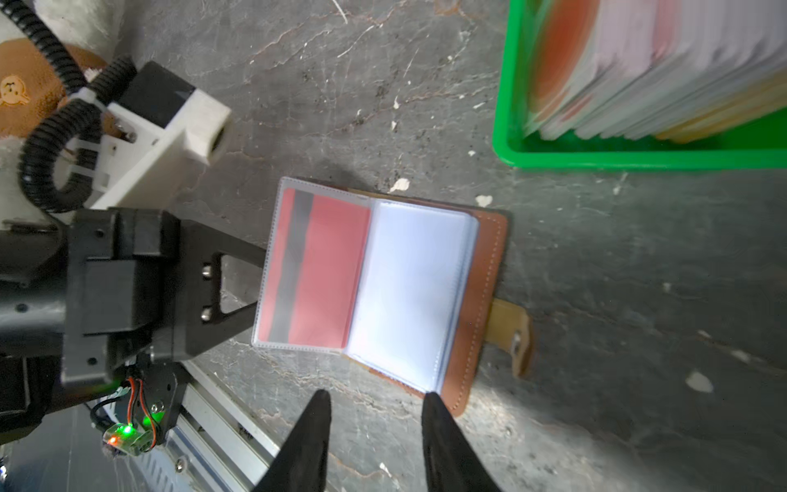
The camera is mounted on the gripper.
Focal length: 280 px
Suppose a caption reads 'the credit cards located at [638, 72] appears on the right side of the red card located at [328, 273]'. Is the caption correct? Yes.
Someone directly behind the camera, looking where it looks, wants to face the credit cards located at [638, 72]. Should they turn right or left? Right.
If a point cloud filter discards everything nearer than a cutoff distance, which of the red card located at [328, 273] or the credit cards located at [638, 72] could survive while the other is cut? The red card.
